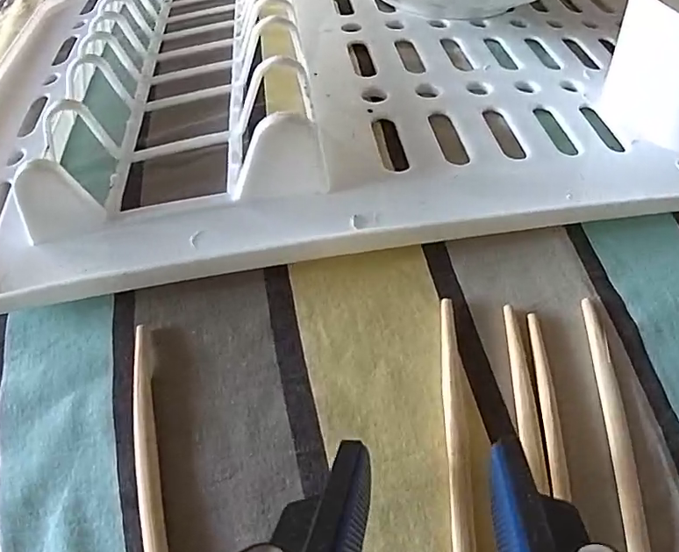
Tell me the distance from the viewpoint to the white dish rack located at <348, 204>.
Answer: approx. 6.8 in
